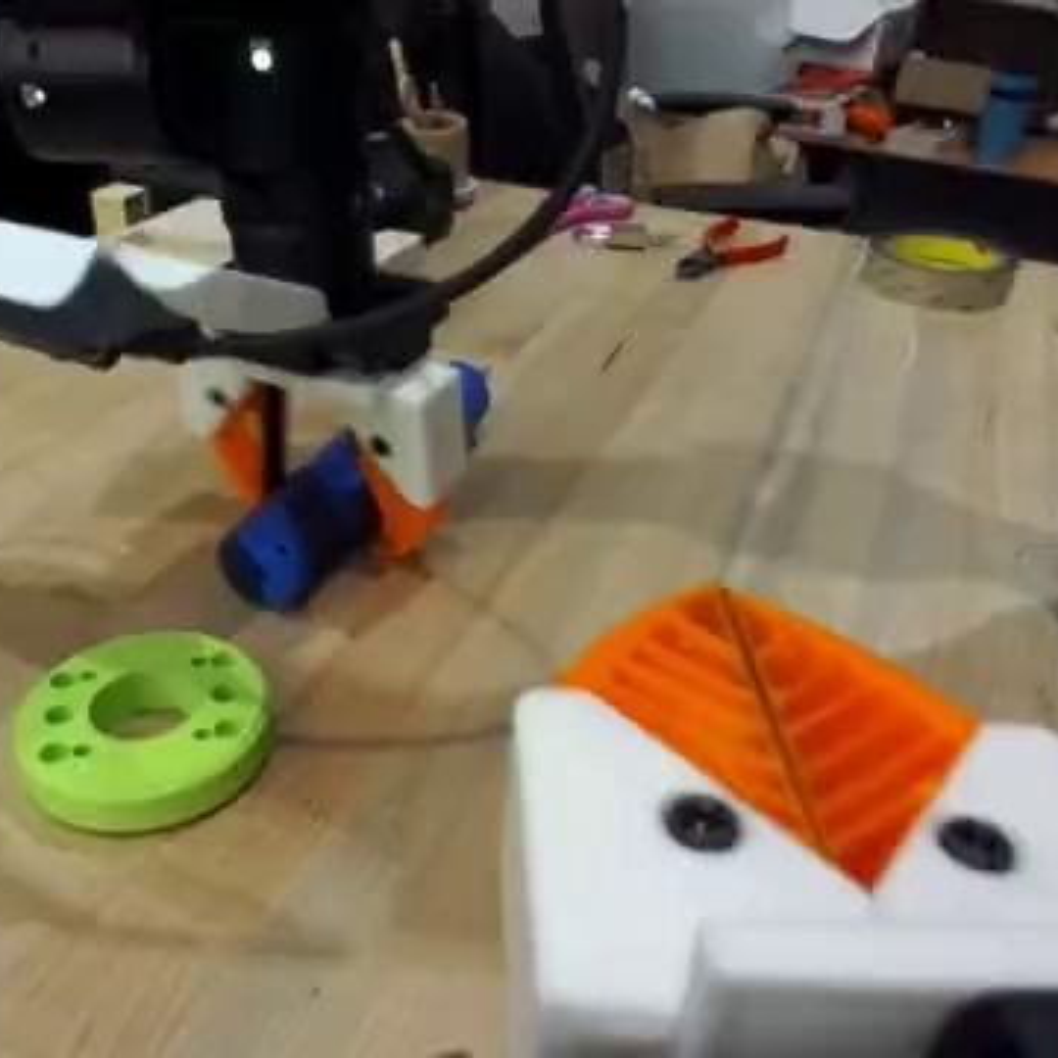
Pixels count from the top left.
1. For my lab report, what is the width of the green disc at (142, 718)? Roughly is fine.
8 cm.
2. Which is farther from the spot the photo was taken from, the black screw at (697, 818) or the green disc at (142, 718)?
The green disc.
